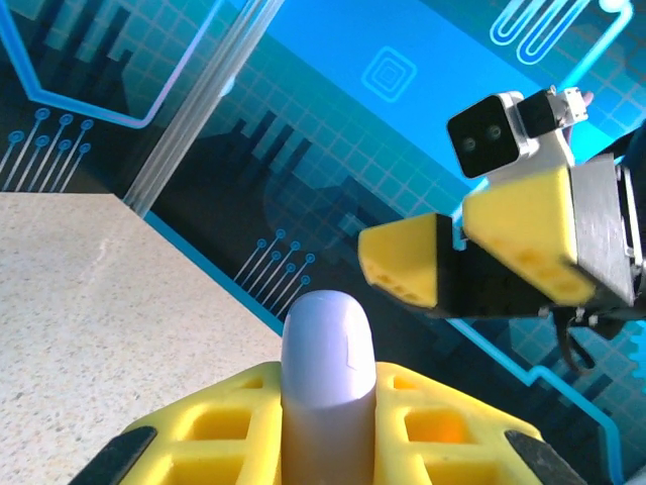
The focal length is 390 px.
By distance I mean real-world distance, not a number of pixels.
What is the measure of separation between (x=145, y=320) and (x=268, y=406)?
1.609ft

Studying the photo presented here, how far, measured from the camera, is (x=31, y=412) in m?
0.322

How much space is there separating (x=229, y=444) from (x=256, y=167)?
71.6 centimetres

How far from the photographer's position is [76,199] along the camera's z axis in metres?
0.636

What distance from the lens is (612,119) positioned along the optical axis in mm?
615

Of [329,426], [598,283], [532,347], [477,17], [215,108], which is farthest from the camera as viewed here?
[215,108]

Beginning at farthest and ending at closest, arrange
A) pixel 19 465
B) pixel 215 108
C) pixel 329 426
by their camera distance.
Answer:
1. pixel 215 108
2. pixel 19 465
3. pixel 329 426

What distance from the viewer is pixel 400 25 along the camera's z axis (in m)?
0.665

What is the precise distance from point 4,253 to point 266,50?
52.5 centimetres

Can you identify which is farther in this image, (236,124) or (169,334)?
(236,124)

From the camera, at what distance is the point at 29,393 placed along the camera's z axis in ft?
1.092

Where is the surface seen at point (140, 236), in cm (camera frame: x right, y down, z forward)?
(-31.4, -0.9, 67.4)

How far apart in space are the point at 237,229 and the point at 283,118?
0.228 meters

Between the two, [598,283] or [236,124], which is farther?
[236,124]

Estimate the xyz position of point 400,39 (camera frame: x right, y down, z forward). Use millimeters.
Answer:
(132, -345, 667)

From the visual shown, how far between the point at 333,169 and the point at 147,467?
0.683 m

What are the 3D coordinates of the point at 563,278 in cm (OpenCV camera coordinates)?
(9.1, 1.4, 14.8)

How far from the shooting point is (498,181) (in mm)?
240

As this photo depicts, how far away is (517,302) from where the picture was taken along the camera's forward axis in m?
0.209

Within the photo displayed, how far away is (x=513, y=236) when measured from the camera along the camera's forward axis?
0.140 m

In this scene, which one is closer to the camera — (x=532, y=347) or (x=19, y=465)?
(x=19, y=465)

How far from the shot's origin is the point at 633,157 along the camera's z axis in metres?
0.233

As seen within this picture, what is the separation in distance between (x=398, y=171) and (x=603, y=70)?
349 millimetres
